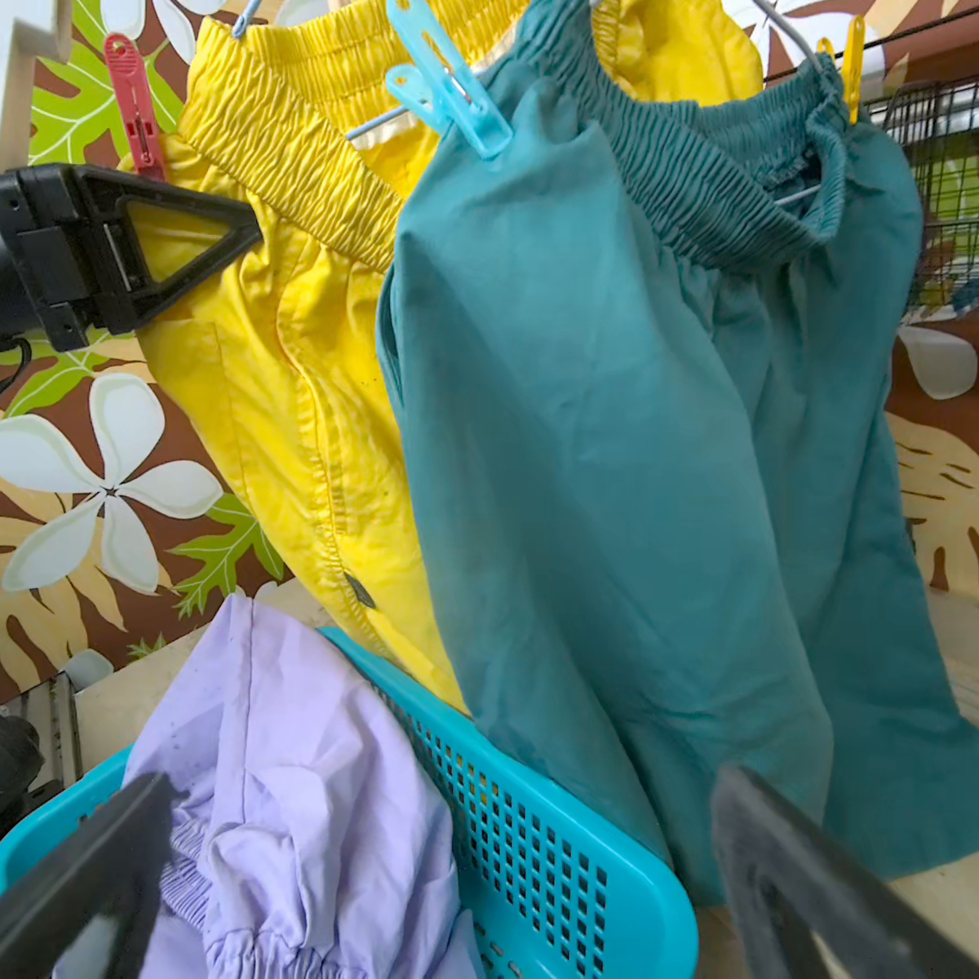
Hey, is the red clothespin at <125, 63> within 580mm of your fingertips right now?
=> Yes.
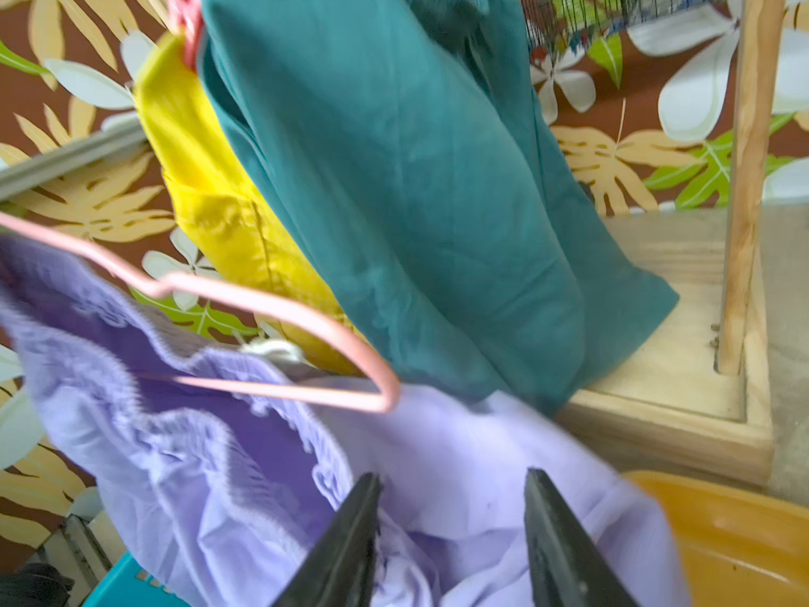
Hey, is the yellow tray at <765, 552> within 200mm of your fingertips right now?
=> No.
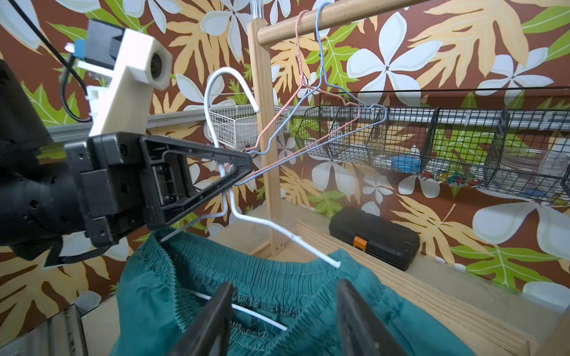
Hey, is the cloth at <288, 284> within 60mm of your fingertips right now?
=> No.
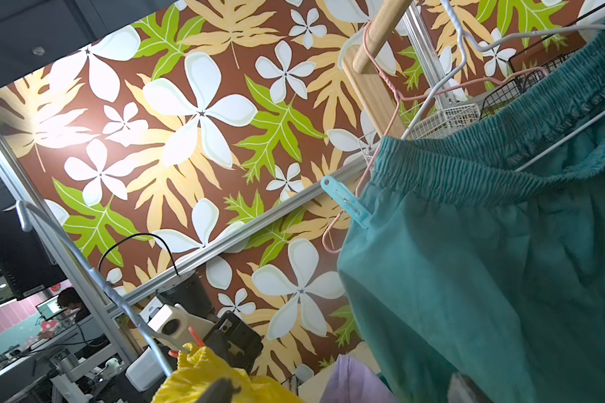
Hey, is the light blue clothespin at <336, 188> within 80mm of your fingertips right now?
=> No.
